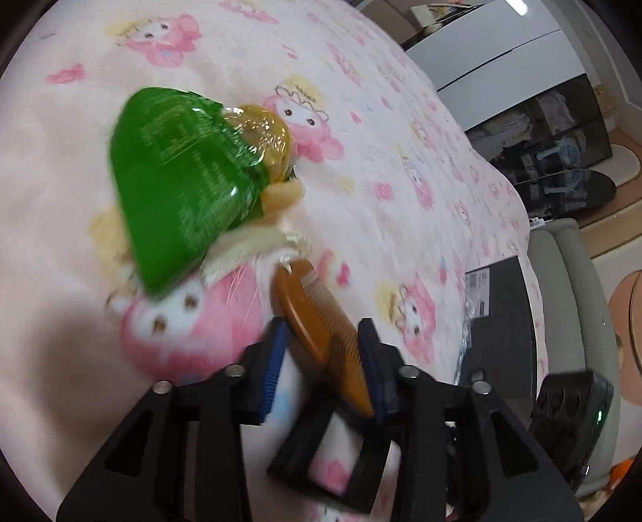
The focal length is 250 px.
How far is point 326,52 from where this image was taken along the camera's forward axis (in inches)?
9.92

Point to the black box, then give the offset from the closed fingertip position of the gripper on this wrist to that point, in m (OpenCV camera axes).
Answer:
[502, 321], offset (0.250, 0.047, 0.131)

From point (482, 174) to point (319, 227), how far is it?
103.7 cm

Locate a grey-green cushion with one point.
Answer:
(570, 313)

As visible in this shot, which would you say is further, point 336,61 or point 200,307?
point 336,61

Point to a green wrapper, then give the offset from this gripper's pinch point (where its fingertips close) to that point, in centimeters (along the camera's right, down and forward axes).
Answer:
[181, 181], offset (-5.5, -6.7, -4.7)

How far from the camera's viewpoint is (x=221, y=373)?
0.075 metres

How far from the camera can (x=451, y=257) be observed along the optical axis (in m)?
0.311

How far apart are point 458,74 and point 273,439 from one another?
2.094 m

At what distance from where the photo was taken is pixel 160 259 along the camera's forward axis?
7.9 centimetres

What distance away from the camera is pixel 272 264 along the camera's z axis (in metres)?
0.132

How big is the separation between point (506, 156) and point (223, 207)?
226.4 cm

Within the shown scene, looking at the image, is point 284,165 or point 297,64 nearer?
point 284,165

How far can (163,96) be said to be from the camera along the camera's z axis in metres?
0.078

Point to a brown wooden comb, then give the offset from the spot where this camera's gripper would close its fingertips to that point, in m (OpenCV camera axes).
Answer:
(321, 321), offset (0.001, -0.004, -0.005)

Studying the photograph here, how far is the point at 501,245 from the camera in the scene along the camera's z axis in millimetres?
739

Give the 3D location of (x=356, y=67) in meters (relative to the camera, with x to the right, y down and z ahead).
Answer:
(0.063, -0.333, 0.322)

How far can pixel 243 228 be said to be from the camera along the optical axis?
12.7 cm

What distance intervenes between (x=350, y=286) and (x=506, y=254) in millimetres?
876

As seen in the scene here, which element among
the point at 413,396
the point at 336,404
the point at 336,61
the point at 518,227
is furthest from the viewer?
the point at 518,227

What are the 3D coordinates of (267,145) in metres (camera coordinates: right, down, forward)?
(-0.023, -0.053, 0.102)
